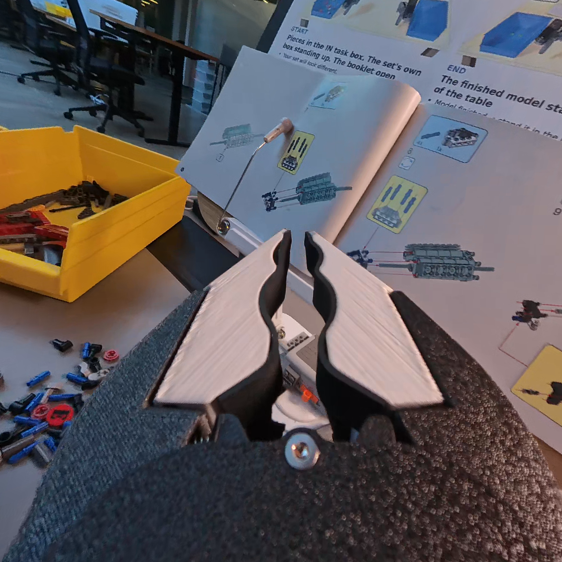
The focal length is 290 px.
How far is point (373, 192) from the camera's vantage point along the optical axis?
0.572 feet

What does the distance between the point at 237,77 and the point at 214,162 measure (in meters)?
0.078

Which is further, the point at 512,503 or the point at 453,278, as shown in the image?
the point at 453,278

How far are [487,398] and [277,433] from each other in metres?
0.237

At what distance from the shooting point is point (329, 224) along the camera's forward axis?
0.180m

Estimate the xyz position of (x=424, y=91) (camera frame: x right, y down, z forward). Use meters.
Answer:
(0.090, -0.118, 0.168)

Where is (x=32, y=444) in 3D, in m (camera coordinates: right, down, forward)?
(-0.171, 0.113, 0.223)

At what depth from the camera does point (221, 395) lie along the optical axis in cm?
6.7

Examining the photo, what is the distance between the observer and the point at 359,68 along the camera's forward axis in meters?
0.191

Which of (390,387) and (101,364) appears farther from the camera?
(101,364)

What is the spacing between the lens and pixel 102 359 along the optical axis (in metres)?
0.295

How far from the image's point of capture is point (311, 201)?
0.190 metres

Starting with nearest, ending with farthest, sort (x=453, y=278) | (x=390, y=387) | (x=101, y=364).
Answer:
1. (x=390, y=387)
2. (x=453, y=278)
3. (x=101, y=364)

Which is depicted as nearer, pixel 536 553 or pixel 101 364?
pixel 536 553

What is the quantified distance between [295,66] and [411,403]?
24.9cm

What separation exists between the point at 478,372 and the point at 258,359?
0.176 feet

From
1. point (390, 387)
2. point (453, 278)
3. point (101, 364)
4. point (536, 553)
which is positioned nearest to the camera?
point (536, 553)

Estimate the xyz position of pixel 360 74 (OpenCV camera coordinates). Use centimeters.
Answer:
(5.6, -14.4, 19.1)

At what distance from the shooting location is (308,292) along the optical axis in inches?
7.11

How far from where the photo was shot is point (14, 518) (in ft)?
0.649

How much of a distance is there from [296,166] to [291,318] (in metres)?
0.245

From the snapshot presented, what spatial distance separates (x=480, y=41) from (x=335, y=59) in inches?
3.66

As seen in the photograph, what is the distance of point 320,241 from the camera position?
0.403ft
